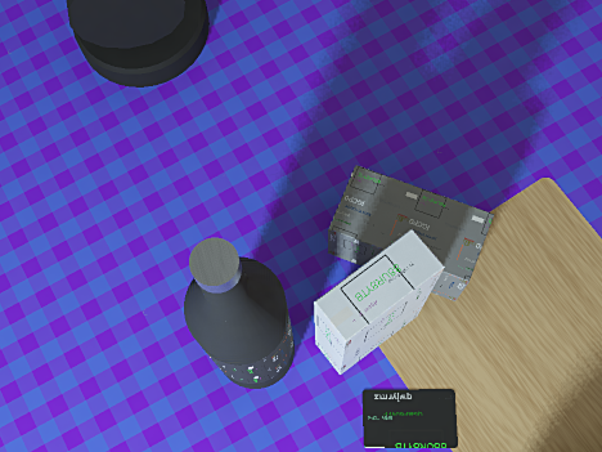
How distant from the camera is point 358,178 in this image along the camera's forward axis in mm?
715

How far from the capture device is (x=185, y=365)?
0.738 metres

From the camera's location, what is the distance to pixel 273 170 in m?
0.801

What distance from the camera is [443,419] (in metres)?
0.715

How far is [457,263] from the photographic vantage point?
2.253 feet

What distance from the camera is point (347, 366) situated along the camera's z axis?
71.1cm

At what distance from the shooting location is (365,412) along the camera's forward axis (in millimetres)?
718

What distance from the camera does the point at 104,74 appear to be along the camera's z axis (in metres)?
0.825
